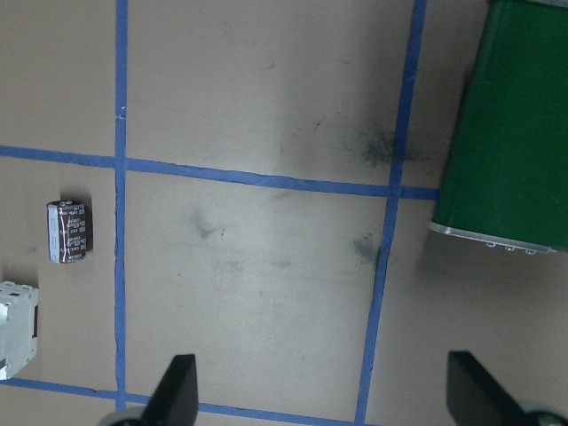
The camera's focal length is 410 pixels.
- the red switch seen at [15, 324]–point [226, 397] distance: 21 cm
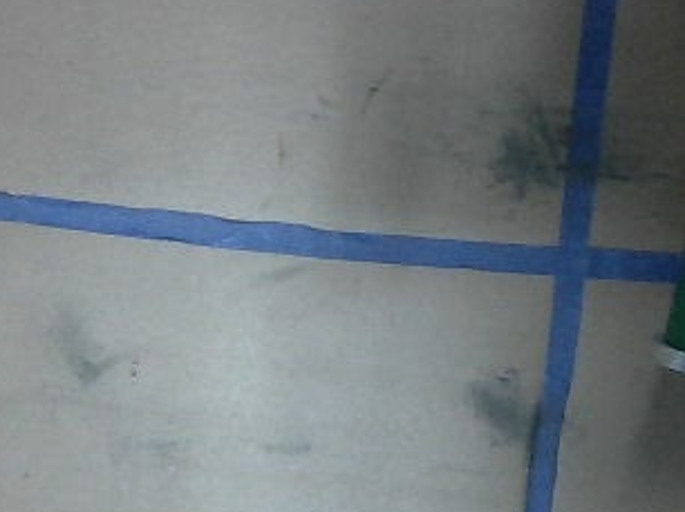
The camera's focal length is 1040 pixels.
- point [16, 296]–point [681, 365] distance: 22 cm
